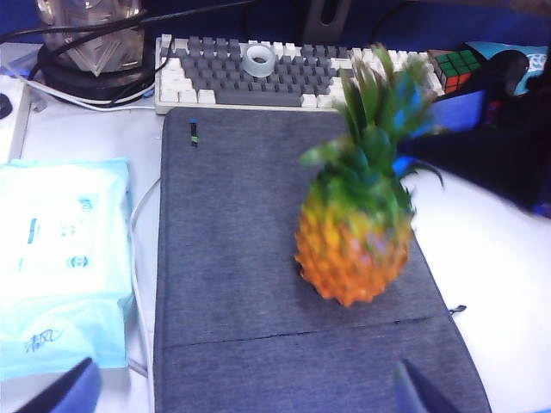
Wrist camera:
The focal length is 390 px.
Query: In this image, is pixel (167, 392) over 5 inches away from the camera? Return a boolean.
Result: True
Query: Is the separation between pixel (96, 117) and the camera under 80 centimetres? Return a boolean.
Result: True
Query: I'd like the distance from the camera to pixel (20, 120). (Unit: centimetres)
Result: Roughly 44.7 centimetres
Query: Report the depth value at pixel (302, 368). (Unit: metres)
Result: Roughly 0.324 metres
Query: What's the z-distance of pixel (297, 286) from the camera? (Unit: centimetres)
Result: Roughly 37.3 centimetres
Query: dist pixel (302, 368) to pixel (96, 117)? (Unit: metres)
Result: Roughly 0.400 metres
